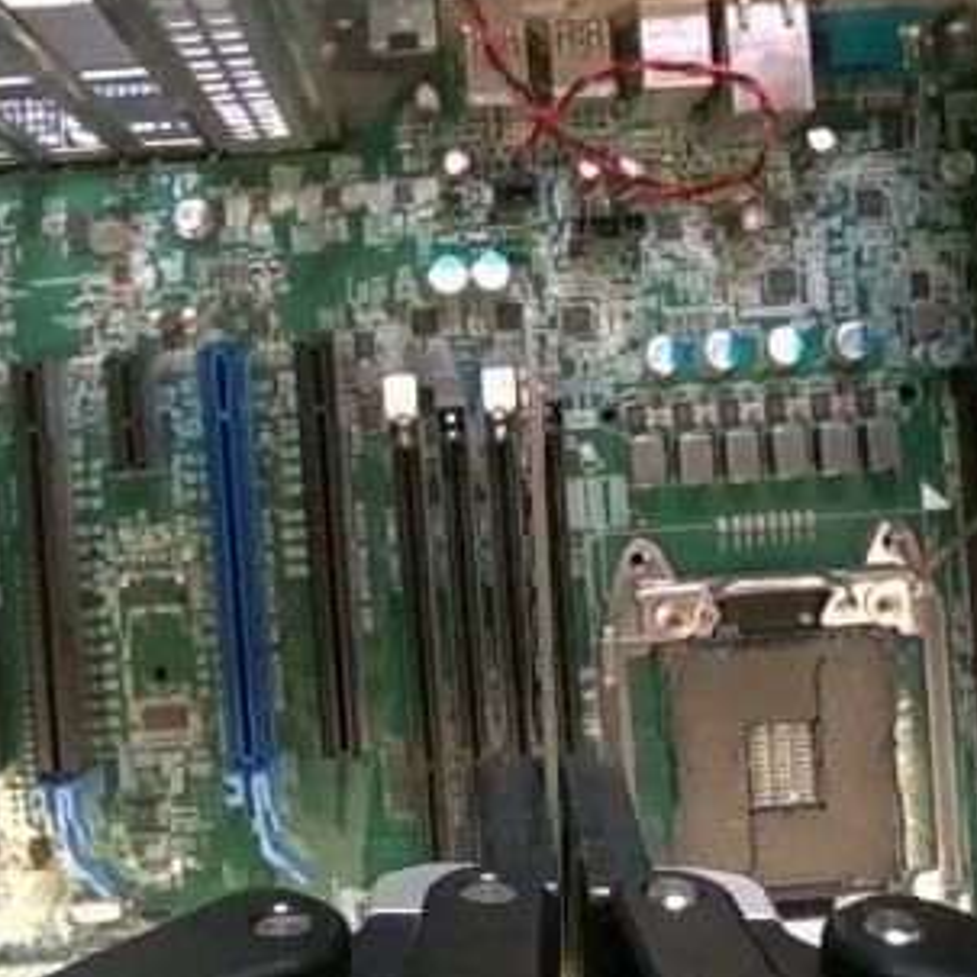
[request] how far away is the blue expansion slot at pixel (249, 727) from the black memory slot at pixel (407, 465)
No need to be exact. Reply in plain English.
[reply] My estimate is 66 mm.
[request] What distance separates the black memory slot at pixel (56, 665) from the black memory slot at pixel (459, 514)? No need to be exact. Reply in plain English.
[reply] Looks like 93 mm.
